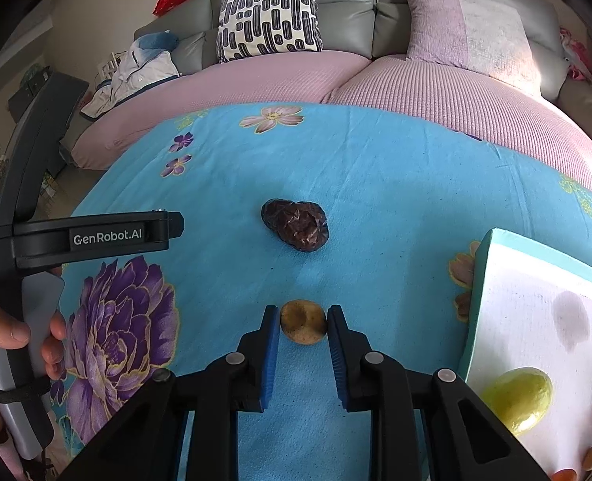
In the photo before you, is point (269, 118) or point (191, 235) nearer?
point (191, 235)

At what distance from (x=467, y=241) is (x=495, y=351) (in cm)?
8.4

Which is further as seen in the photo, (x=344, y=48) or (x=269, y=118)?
(x=344, y=48)

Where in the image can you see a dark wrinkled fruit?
(295, 224)

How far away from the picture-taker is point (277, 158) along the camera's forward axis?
23.6 centimetres

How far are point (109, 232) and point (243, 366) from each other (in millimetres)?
87

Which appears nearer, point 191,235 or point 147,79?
point 191,235

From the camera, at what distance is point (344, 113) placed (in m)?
0.272

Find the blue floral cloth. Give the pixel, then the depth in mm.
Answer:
[381, 177], 197 mm

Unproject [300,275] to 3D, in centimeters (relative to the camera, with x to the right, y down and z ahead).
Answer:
(0.3, 2.3, 15.7)

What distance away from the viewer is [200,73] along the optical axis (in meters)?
0.680

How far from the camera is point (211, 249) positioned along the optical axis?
0.182 meters

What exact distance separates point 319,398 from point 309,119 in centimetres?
29.1

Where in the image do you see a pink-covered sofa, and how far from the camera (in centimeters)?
[286,77], 43.4 centimeters

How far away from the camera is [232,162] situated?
0.809 feet

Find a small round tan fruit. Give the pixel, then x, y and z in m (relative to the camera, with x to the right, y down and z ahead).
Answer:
(303, 322), at (0.004, 0.041, 0.116)

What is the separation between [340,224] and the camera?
0.176 m

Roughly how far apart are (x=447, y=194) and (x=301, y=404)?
7.56 inches

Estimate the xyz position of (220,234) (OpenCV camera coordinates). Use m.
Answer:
(-0.061, -0.005, 0.190)

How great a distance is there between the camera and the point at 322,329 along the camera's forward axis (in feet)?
0.391

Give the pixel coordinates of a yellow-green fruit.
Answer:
[516,399]

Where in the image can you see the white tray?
(511,295)
